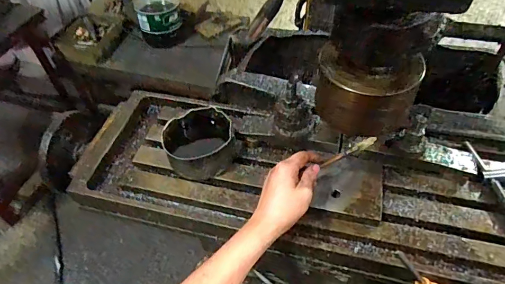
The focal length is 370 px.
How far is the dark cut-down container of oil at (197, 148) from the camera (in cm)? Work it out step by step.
Endpoints: (168, 161), (234, 128)
Physical size ≈ 11.8 cm
Size in the image = √((234 − 168)² + (161 − 128)²) = 74 px
Distance = focal length × physical size ÷ size in the image = 370 × 11.8 ÷ 74 = 59.0 cm
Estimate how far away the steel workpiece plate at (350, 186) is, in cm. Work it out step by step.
Endpoints: (314, 190), (382, 190)
Physical size ≈ 10.1 cm
Size in the image = 382 − 314 = 68 px
Distance = focal length × physical size ÷ size in the image = 370 × 10.1 ÷ 68 = 55.0 cm
